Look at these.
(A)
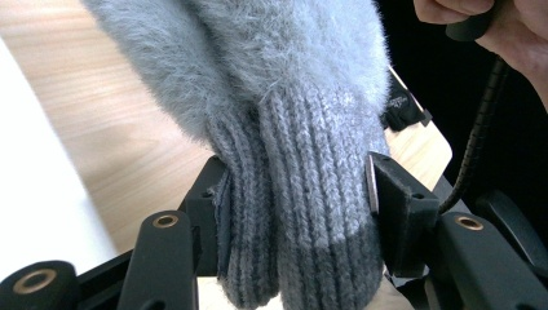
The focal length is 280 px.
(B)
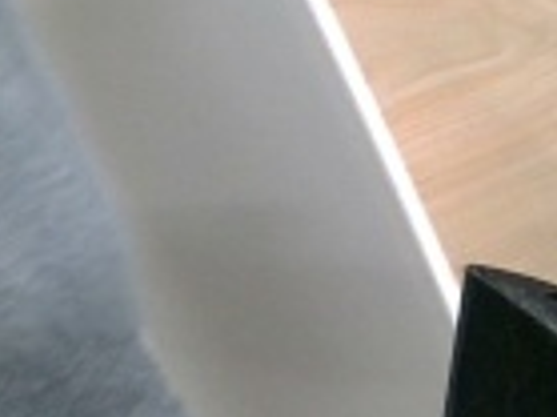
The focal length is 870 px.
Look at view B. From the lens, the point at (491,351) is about 0.10 m away.
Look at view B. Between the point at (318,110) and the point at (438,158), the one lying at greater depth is the point at (438,158).
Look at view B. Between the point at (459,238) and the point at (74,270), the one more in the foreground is the point at (74,270).
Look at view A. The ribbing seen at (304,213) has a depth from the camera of 0.08 m.
